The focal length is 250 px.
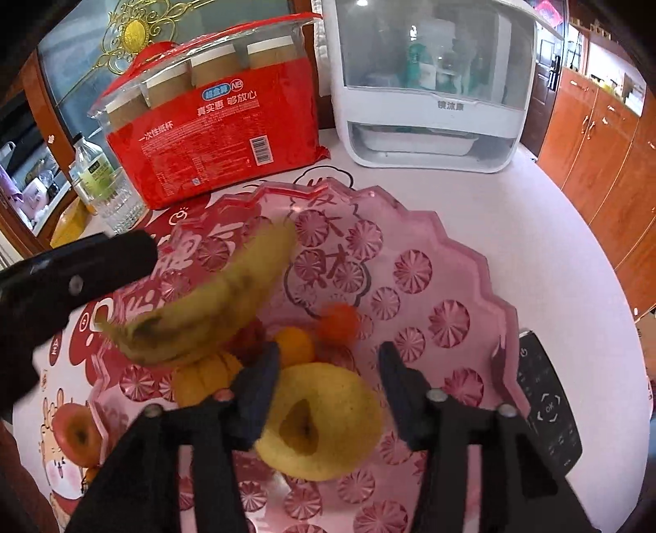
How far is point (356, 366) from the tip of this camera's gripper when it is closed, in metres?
0.053

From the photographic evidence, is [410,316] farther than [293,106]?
No

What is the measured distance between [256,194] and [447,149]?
255 mm

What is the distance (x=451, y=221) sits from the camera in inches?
9.61

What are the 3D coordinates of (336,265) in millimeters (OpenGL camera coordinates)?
(6, 13, -195)

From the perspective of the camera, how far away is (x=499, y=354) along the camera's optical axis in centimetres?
10.6

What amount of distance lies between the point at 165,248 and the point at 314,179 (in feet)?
0.668

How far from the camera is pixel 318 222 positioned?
192mm

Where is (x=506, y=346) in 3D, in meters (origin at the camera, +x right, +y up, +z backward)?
(0.094, -0.034, -0.105)

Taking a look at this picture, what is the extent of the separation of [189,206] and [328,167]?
8.18 inches

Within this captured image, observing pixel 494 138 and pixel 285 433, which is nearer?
pixel 285 433

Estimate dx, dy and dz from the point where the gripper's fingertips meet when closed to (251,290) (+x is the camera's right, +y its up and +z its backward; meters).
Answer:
(-0.045, 0.032, -0.006)

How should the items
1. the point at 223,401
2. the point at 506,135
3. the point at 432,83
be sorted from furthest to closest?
the point at 506,135
the point at 432,83
the point at 223,401

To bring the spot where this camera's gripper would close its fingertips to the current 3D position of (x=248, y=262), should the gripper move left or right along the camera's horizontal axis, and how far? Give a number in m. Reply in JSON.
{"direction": "left", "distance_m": 0.048}

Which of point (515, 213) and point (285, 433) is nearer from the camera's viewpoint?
point (285, 433)

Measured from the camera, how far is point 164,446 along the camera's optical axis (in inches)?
1.92

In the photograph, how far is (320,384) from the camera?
0.373 ft

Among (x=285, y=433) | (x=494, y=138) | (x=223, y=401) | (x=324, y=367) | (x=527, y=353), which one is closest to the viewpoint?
(x=223, y=401)

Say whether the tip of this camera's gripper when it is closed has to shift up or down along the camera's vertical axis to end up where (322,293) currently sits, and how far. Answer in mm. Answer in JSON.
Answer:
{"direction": "up", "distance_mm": 27}

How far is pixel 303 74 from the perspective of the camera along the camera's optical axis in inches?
8.84

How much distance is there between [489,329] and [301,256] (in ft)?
0.483

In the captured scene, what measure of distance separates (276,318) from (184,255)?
9.4cm

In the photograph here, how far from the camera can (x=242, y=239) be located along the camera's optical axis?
0.646 feet

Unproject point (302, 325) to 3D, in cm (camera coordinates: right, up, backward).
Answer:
(-2.1, -3.5, -19.6)

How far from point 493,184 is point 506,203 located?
0.041m

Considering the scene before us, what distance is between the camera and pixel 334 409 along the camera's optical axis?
10.4cm

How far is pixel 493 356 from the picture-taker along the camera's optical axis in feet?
0.358
